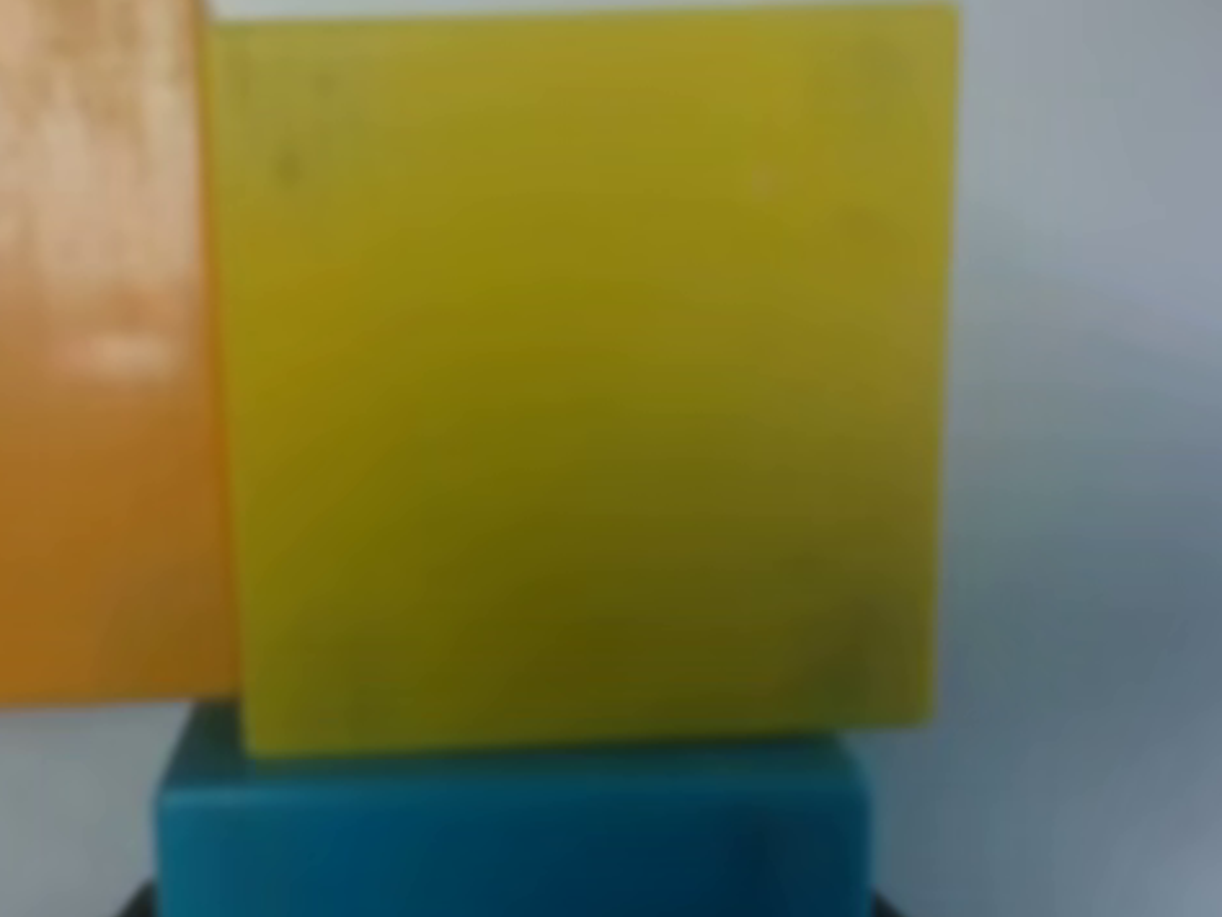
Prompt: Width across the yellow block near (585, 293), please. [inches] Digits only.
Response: 1.5

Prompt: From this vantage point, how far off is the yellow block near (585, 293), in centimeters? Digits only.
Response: 8.4

